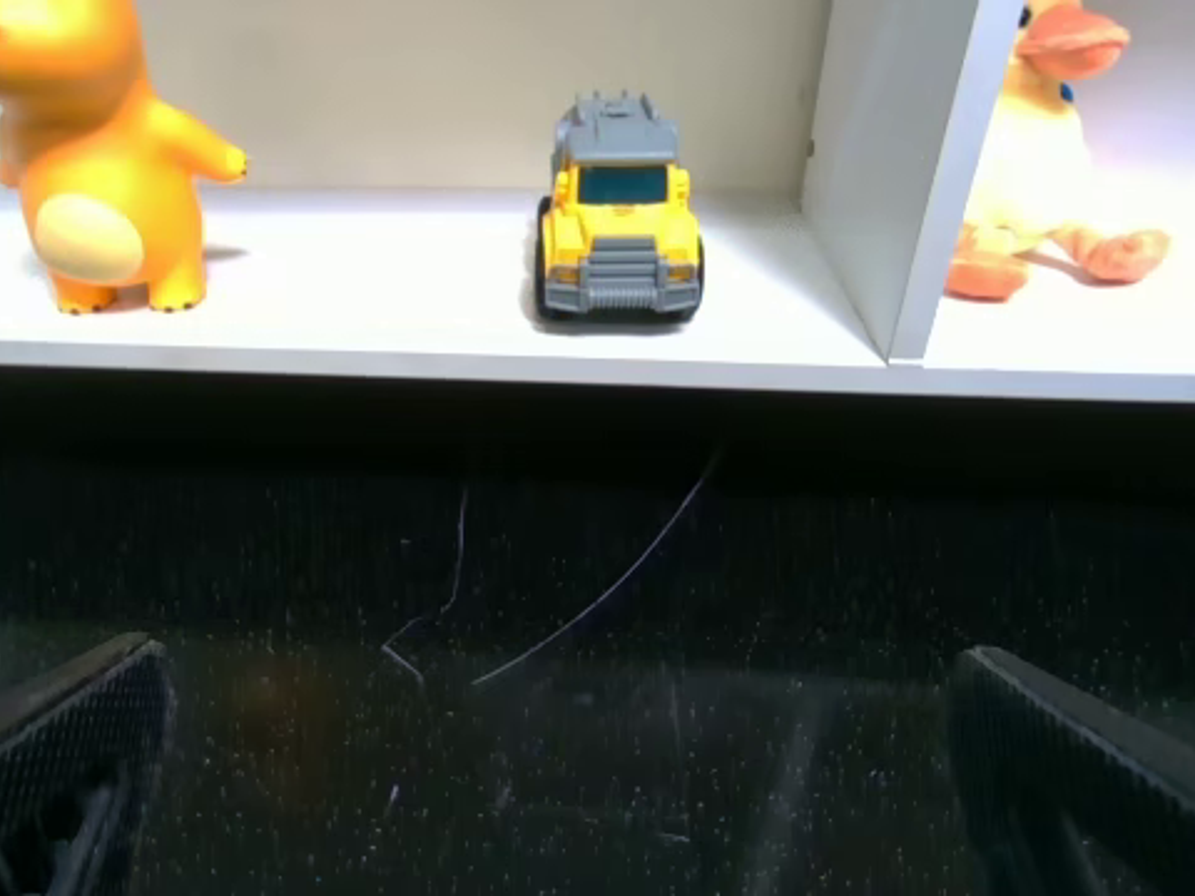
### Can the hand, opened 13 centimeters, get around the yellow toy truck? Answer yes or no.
Yes.

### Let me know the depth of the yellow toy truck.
~28.5 centimeters.

